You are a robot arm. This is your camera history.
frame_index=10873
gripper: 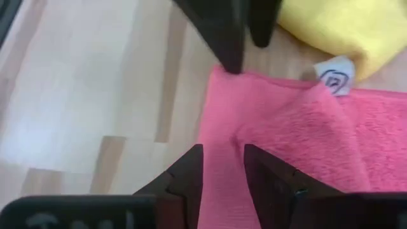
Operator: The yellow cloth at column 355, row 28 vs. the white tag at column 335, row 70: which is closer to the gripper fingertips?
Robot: white tag
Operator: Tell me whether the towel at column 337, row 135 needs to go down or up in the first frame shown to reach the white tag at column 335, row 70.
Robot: up
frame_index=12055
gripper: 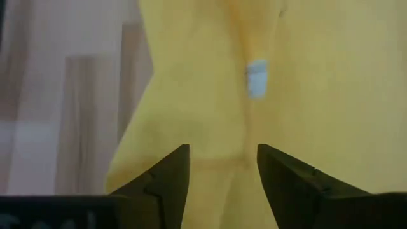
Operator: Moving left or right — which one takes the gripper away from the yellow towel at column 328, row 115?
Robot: left
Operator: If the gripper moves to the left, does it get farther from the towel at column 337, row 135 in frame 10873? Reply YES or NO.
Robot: YES.
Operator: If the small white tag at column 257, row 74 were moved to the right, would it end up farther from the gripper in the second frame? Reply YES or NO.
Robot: YES.
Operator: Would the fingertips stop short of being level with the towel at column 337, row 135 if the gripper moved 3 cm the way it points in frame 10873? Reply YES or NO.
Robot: NO.
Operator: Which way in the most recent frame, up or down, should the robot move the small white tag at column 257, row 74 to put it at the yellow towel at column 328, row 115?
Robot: down
